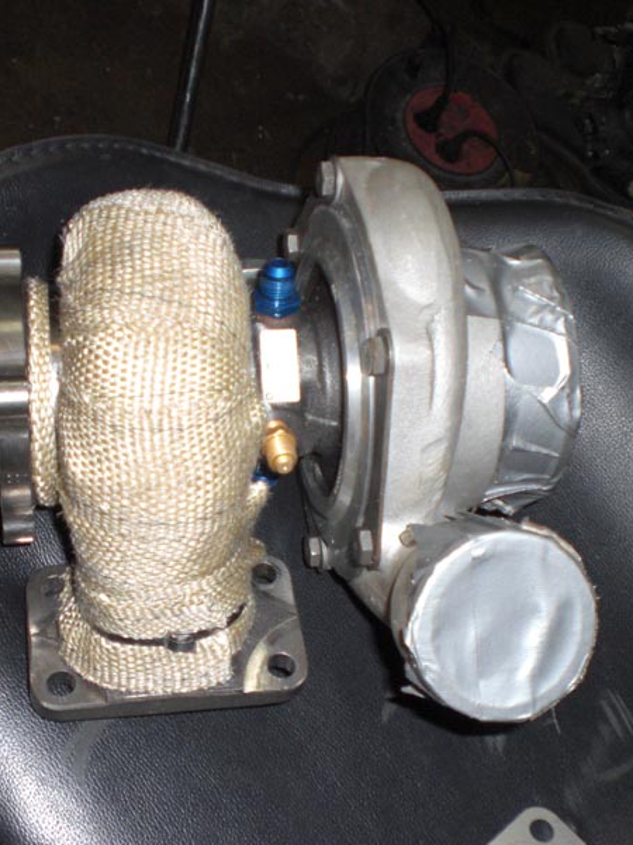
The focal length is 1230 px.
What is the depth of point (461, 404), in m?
0.415
